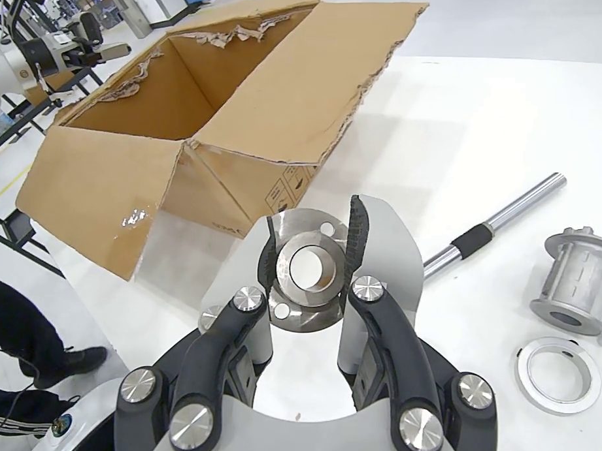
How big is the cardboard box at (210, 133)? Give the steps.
True size ≈ 36.7 cm
Edges: (70, 245), (377, 3)
Size in pixels = √((377 - 70)² + (245 - 3)²) = 391 px
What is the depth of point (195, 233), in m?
0.428
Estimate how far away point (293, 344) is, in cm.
29.0
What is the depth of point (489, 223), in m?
0.279
